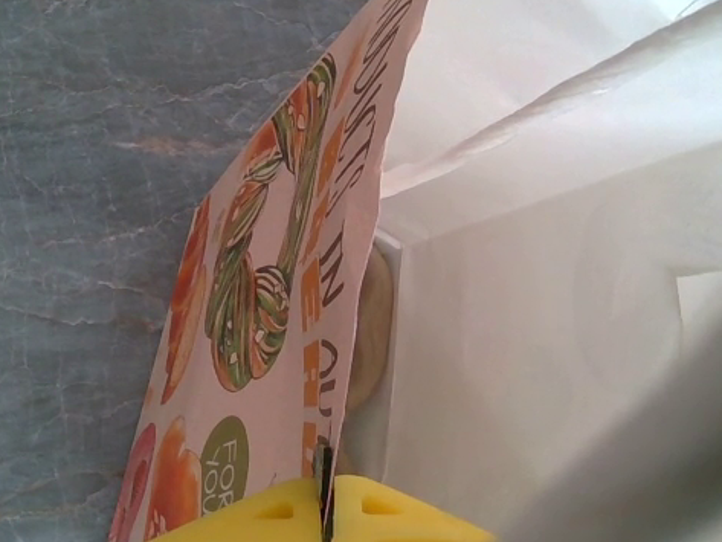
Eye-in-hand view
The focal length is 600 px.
Question: Estimate the true distance between the point at column 14, row 35 and the point at column 186, row 200. I need it in centimetres.
Answer: My estimate is 12.5 centimetres.

Question: Which is closest to the camera between the point at column 473, row 385 and the point at column 266, row 31?
Answer: The point at column 473, row 385, it seems.

Question: In this picture, how far from the camera is the point at column 186, row 200 in centimetres?
Answer: Somewhere near 34.0 centimetres.

Question: Could you estimate how far the point at column 165, row 95 is from the camera in centimetres?
Answer: It's 34.4 centimetres away.

Question: What's the camera's distance to the point at column 191, row 156 in centimetres?
Answer: 34.6 centimetres or so.

Question: The point at column 336, row 536 — depth in centimetres?
Answer: 7.1 centimetres, roughly.

Question: How far does the camera sit from the point at column 14, row 35 in centimetres?
Answer: Somewhere near 31.0 centimetres.

